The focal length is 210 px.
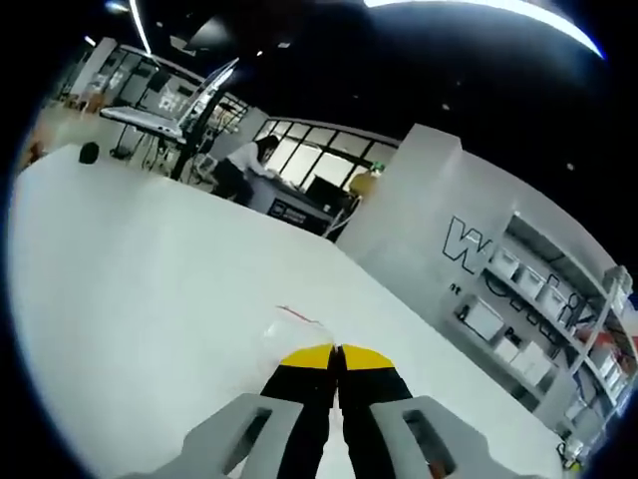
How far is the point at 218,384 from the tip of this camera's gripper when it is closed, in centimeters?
12.6

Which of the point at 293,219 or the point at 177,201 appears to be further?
the point at 293,219

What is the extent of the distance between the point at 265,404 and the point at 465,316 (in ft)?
7.231

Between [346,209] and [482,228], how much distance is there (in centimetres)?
174.0

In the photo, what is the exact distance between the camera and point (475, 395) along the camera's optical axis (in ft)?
1.129

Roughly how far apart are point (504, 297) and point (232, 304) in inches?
102.63

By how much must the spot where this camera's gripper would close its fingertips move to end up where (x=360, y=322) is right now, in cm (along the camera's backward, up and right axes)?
(-29.7, -9.7, 5.0)

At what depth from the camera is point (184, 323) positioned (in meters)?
0.170

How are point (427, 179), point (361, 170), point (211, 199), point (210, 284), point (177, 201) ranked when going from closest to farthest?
1. point (210, 284)
2. point (177, 201)
3. point (211, 199)
4. point (427, 179)
5. point (361, 170)

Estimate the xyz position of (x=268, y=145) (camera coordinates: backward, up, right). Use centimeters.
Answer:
(-230.4, 129.4, -77.2)

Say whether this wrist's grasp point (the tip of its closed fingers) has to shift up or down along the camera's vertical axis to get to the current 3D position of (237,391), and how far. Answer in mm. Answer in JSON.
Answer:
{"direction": "down", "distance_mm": 70}

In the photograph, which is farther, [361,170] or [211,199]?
[361,170]

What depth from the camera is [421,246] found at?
2.402 meters

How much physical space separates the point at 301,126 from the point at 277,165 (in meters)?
1.238

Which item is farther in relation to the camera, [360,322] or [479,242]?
[479,242]

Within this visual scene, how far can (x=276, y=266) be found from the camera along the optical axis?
0.438 metres

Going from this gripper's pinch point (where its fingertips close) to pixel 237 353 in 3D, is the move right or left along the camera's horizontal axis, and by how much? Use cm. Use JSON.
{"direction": "left", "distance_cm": 10.8}

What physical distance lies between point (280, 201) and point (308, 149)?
117.82 inches

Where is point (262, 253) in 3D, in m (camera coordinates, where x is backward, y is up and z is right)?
(-0.453, -0.008, -0.152)

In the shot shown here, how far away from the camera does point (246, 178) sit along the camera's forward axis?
229.4cm

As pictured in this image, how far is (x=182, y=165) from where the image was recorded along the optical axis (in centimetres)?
55.5

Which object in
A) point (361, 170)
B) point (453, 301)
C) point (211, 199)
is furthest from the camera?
point (361, 170)

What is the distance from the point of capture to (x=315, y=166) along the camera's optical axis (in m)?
4.320

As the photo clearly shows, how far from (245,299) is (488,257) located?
191.5 cm

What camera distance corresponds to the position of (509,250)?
1.769 meters

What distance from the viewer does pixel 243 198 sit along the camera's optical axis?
232.6 centimetres

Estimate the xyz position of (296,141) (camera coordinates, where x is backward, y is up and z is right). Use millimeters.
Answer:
(-4809, 2755, -878)
